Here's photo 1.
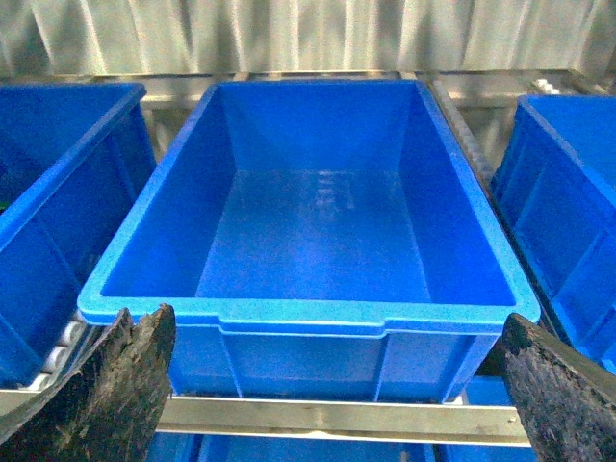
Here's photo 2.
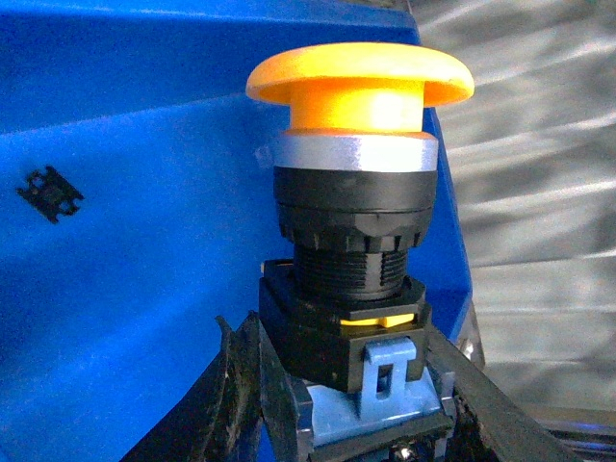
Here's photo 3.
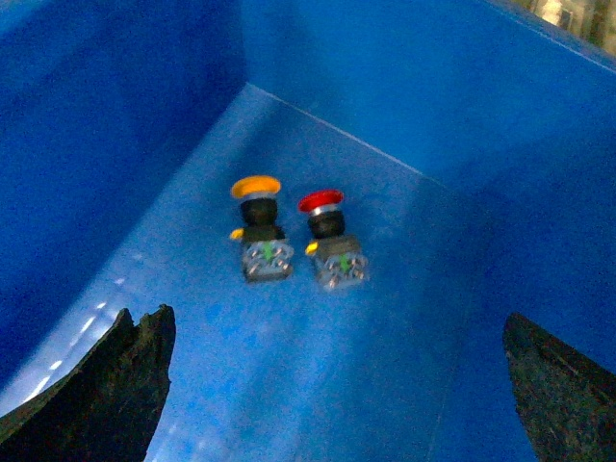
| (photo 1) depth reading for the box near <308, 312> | 279 millimetres |
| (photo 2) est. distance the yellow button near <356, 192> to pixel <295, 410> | 39 millimetres |
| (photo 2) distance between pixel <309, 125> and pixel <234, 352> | 49 millimetres |
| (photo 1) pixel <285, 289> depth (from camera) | 524 millimetres |
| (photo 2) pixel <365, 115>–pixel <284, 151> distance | 16 millimetres |
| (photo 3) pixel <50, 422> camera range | 65 millimetres |
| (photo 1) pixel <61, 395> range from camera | 68 millimetres |
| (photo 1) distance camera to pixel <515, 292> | 292 millimetres |
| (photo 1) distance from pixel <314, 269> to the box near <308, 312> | 272 millimetres |
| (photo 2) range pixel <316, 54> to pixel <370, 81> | 10 millimetres |
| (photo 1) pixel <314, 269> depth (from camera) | 551 millimetres |
